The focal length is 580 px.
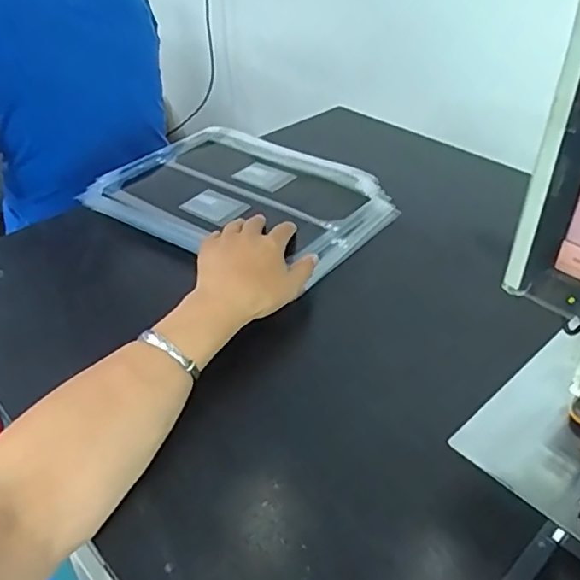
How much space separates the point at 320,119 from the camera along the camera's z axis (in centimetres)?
88.4

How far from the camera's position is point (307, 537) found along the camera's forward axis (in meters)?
0.381

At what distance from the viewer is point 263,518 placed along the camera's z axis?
0.389 m

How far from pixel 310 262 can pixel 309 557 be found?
264 mm

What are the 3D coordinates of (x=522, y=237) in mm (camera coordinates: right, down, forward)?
(137, -31, 344)

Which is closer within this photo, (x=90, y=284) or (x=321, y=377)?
(x=321, y=377)

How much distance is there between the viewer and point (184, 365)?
43.7cm

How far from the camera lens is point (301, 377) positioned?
0.530 meters

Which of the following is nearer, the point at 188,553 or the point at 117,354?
the point at 188,553

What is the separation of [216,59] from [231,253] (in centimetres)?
119.5

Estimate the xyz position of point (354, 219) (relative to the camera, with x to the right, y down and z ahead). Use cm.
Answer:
(7.2, -7.9, 64.6)

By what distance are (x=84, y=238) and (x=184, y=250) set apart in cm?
10.7

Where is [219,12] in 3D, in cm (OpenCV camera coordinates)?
(-18.3, -71.4, 145.5)

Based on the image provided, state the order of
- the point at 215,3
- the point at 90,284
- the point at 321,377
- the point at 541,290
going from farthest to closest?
the point at 215,3
the point at 90,284
the point at 321,377
the point at 541,290

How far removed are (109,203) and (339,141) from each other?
0.395 metres

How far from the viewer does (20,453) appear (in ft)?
1.177

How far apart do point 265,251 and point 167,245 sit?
0.155 meters

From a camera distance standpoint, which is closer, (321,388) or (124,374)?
(124,374)

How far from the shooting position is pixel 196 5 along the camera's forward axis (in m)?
1.491

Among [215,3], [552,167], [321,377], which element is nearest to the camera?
[552,167]

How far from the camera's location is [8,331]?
560 millimetres

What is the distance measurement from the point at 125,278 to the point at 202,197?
0.435 feet

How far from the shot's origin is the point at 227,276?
0.500m
